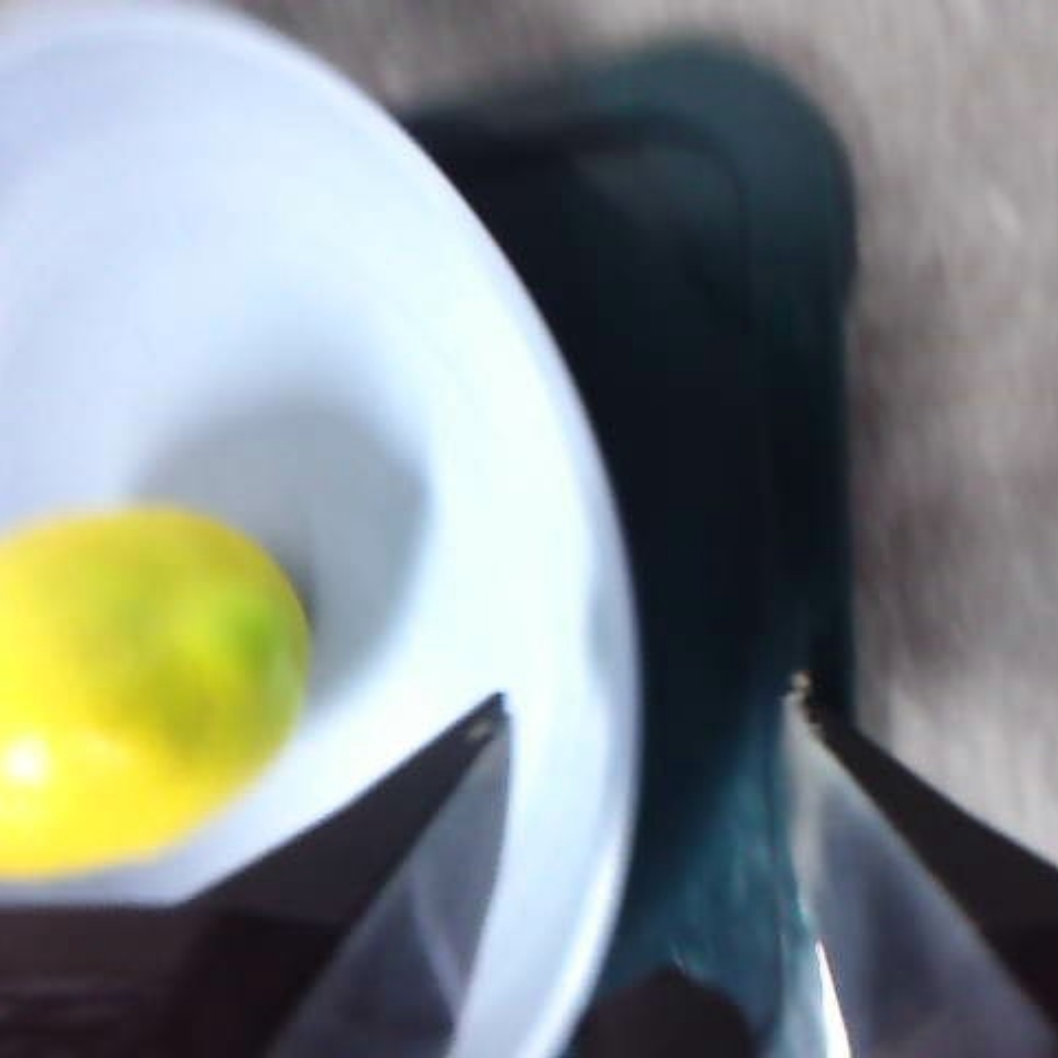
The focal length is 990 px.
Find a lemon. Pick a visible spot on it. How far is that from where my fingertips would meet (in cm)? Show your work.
Where the fingertips would meet: at (658, 764), depth: about 12.3 cm
Lemon: at (106, 686), depth: about 13.0 cm
Forward = object depth - fingertip depth = 13.0 - 12.3 = 0.7 cm
Right of the fingertips: about -7.2 cm
Down from the fingertips: about -0.9 cm
Distance = sqrt(forward^2 + right^2 + down^2) = sqrt(0.7^2 + (-7.2)^2 + (-0.9)^2) = 7.3 cm
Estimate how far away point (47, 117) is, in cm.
17.0
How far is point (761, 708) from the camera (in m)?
0.147
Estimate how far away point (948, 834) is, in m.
0.092
